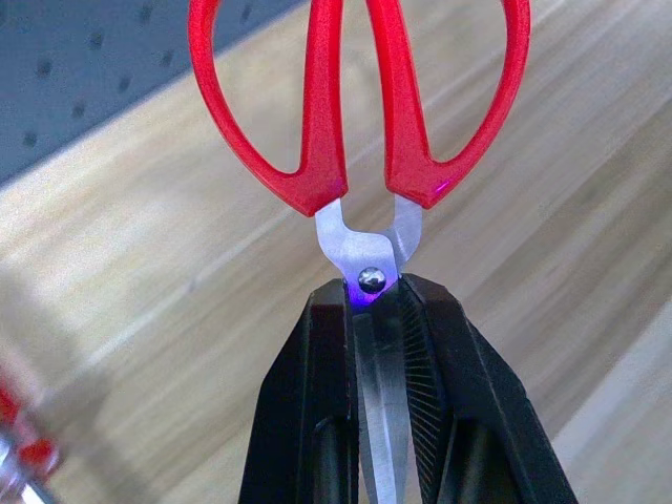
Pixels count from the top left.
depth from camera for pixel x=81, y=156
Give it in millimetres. 204 millimetres.
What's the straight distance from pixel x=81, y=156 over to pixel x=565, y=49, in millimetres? 262 millimetres.
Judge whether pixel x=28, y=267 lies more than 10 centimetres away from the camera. Yes.
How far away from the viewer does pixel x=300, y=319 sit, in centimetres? 8.3 centimetres.
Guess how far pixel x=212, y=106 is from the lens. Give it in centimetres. 9.8 centimetres.
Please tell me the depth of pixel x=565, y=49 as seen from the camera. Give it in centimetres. 22.2 centimetres.
